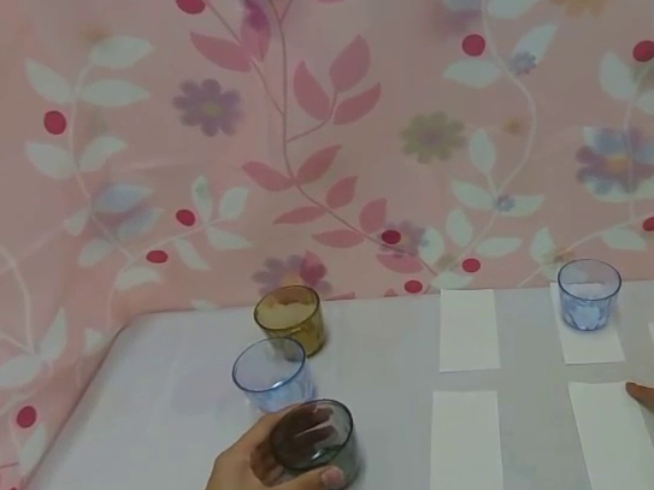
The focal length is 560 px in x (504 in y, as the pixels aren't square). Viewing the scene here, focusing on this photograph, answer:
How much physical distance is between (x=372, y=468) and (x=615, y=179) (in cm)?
42.8

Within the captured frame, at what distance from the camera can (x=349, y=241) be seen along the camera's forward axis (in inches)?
28.76

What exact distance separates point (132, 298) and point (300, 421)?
0.342 m

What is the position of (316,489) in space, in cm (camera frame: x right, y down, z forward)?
(-0.5, 22.9, 51.7)

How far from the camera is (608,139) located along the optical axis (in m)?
0.557

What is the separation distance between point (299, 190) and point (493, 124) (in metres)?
0.228

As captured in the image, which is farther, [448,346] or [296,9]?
[448,346]

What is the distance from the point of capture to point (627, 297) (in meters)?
0.655

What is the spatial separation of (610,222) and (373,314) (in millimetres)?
327

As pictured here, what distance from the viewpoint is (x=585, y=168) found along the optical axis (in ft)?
1.915

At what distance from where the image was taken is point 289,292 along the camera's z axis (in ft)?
2.440

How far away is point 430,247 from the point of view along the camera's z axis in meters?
0.707

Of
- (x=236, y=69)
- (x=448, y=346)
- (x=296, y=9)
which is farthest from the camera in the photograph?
(x=448, y=346)

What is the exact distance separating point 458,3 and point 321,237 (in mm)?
358

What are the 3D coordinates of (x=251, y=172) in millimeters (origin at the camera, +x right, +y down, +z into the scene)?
(-77, -87, 634)

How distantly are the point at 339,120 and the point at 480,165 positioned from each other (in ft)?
0.562

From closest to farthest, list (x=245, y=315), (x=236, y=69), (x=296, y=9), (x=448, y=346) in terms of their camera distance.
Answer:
(x=296, y=9) < (x=236, y=69) < (x=448, y=346) < (x=245, y=315)

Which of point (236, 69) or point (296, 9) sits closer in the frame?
point (296, 9)

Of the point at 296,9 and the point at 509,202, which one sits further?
the point at 509,202

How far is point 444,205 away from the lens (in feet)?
2.180

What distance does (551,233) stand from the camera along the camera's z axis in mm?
657

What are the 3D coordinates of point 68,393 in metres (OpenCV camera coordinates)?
(-0.272, 0.177, 0.737)

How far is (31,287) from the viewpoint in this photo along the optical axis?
2.040ft
